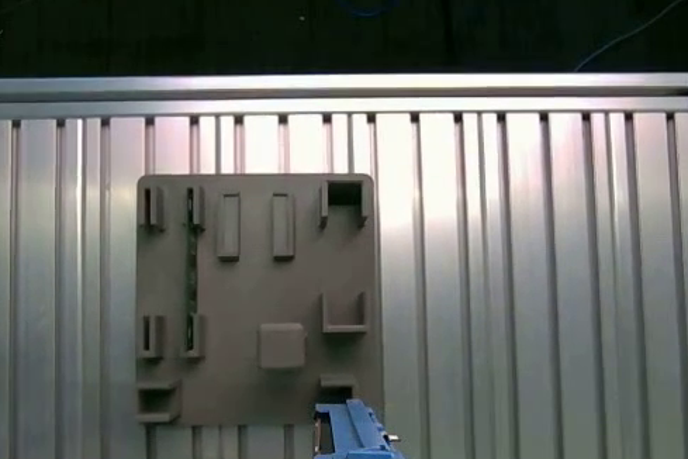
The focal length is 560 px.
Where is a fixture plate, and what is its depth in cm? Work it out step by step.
Location: (260, 302)
Edges: (257, 175), (260, 424)
Size in pixels = sqrt((260 - 257)**2 + (424 - 175)**2) = 249 px
Actual size ~ 21.5 cm
Depth = focal length * actual size / size in pixels = 560 * 21.5 / 249 = 48.4 cm
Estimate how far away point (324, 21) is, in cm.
134.2
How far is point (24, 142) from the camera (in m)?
0.490
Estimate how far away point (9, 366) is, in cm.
47.9
